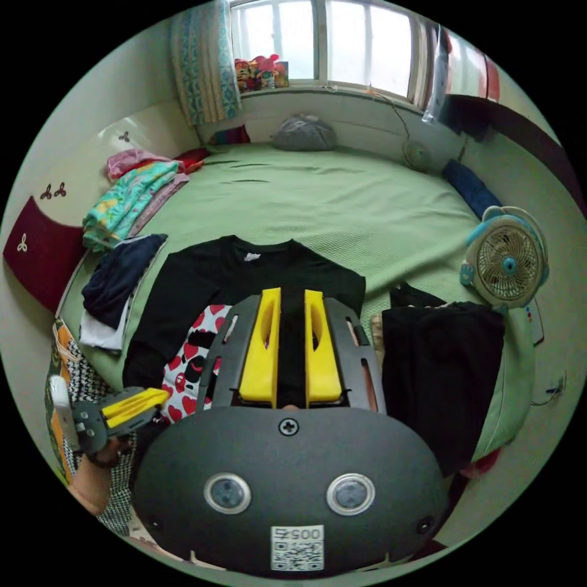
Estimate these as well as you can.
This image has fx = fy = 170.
Depth reading at the spot at (247, 153)?
Answer: 87.4 centimetres.
What's the depth of the spot at (285, 214) in this frame?
Answer: 49.8 centimetres.
Farther one, the spot at (347, 204) or the spot at (293, 228)?
Answer: The spot at (347, 204).
I'm trying to tell which is farther from the camera, the spot at (422, 239) or the spot at (201, 285).
Answer: The spot at (422, 239).
How far away from the viewer does the spot at (423, 335) sit?
Answer: 21.5 centimetres.
